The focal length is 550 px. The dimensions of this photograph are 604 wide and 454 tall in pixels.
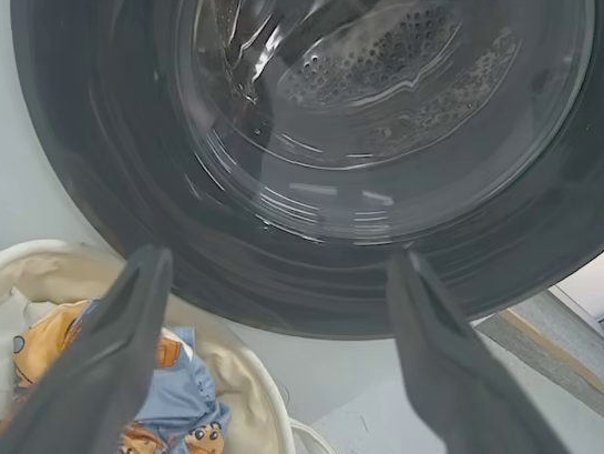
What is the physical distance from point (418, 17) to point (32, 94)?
11.02 inches

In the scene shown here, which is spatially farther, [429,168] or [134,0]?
[429,168]

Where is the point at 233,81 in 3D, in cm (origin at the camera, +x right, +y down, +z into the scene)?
(-5.5, -11.4, 42.7)

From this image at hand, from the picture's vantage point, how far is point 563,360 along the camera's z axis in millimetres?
1651

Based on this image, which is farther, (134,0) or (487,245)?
(487,245)

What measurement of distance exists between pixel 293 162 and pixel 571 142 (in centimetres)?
22.1

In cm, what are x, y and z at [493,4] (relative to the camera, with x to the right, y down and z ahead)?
(13.7, -15.9, 38.7)

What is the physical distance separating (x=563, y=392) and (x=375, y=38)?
5.364ft

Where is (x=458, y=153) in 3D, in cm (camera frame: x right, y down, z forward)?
(13.0, -6.1, 46.0)

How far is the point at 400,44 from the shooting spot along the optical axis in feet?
1.357

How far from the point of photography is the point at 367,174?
1.575 ft

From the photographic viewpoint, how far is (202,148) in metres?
0.443

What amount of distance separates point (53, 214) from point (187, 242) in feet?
0.405

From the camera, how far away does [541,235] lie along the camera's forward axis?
1.513 ft

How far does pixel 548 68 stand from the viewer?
40.3 cm

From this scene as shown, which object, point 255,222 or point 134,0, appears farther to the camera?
point 255,222

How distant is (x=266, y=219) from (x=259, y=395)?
0.183 m

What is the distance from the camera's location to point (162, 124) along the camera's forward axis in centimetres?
41.4

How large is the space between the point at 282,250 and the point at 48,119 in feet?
0.694

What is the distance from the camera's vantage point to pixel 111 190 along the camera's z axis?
415mm

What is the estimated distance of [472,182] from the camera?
0.464m
